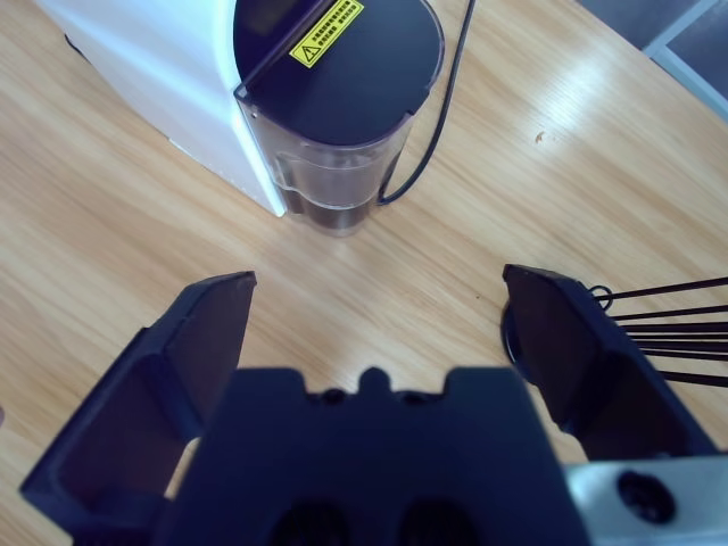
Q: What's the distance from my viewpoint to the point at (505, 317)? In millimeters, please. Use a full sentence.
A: In camera coordinates, the point at (505, 317) has a depth of 328 millimeters.
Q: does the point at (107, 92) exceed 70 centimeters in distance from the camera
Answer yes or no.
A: no
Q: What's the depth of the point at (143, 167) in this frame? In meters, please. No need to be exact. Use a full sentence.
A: Relative to the camera, the point at (143, 167) sits at a depth of 0.31 meters.
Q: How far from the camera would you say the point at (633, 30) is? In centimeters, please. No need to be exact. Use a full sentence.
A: The z-distance from the camera to the point at (633, 30) is 134 centimeters.
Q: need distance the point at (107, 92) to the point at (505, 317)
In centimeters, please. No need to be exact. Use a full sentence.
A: Measured in 3D, the distance from the point at (107, 92) to the point at (505, 317) is 43 centimeters.
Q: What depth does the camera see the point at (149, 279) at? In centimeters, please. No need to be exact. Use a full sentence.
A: In this image, the depth of the point at (149, 279) is roughly 30 centimeters.
